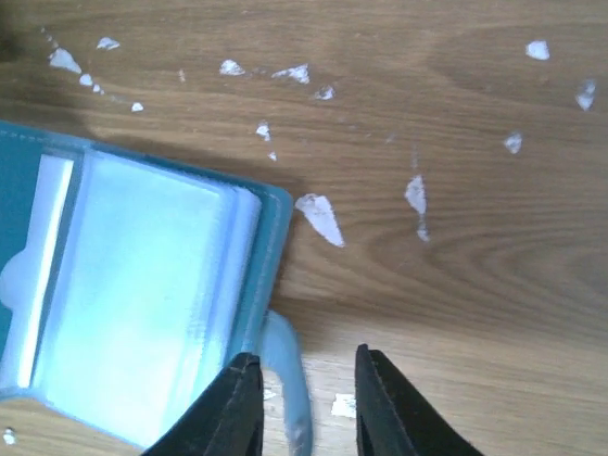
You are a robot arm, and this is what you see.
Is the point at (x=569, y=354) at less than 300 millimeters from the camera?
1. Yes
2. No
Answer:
1
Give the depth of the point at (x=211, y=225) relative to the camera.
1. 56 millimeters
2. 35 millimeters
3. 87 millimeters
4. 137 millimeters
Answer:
4
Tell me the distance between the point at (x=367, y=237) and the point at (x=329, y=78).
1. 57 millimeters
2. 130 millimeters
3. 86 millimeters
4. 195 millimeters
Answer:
1
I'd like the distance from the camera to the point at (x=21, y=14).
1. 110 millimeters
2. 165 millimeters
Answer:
2
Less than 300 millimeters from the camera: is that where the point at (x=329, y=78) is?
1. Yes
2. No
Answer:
1
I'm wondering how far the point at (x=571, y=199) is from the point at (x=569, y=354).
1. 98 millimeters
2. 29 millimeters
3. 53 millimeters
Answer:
3
